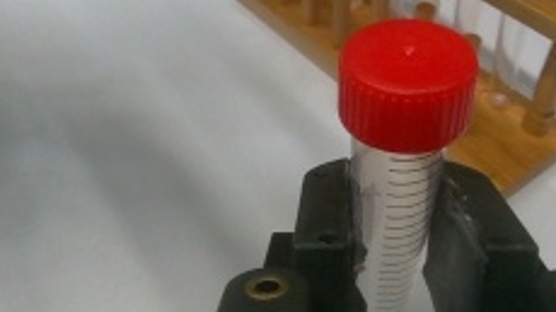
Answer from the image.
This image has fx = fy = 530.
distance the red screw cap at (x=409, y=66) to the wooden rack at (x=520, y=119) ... 9.4 inches
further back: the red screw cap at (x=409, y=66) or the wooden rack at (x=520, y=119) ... The wooden rack
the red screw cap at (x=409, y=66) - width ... 0.7 inches
